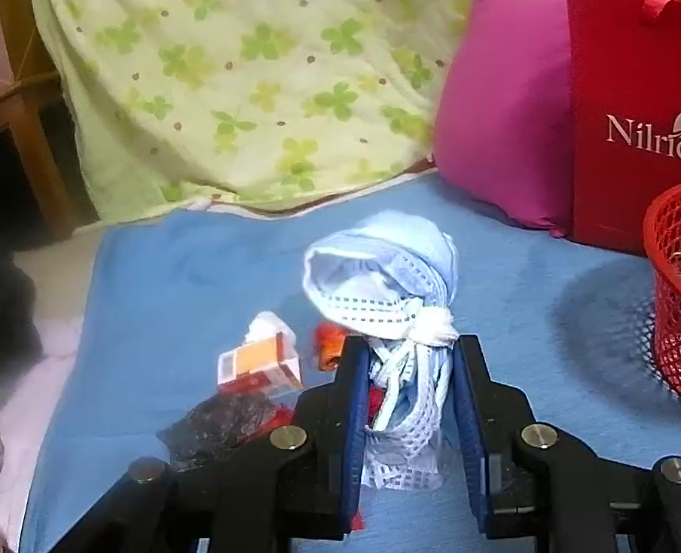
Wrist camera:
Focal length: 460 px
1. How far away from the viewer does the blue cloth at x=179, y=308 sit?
Somewhere near 70.1 centimetres.
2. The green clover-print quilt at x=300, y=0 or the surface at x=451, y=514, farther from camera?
The green clover-print quilt at x=300, y=0 is more distant.
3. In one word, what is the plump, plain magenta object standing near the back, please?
Pillow
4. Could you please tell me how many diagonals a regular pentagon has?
Five diagonals
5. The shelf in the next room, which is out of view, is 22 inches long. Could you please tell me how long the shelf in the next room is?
The shelf in the next room is 22 inches long.
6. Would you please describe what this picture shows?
A black gripper is around a knotted, light blue and white piece of fabric above a blue cloth, with small items of litter, a pillow, a bag and a basket nearby.
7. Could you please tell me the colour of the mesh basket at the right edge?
The mesh basket is red.
